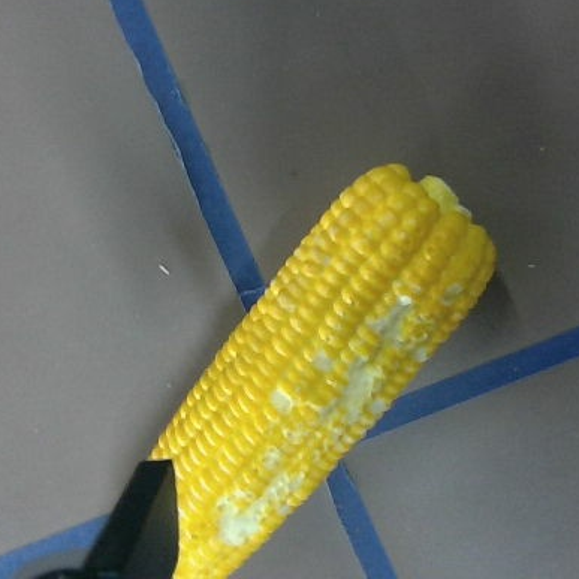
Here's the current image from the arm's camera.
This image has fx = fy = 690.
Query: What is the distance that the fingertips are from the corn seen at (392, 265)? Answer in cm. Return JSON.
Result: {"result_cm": 5.4}
